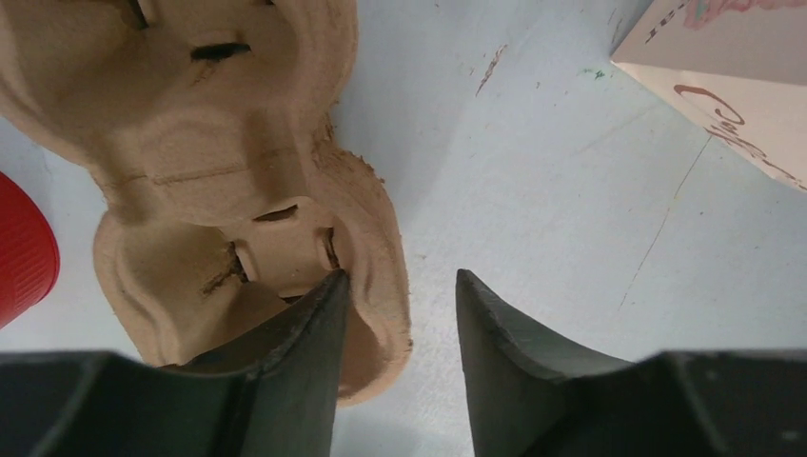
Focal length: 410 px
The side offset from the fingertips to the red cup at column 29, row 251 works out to 19.2cm left.
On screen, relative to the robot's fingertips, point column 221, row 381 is lower.
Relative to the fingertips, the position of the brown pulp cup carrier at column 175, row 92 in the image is higher.
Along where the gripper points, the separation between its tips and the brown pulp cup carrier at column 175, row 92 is 2.8cm.
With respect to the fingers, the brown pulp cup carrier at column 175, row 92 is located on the left.
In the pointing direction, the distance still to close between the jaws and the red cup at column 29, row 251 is 4.3cm.
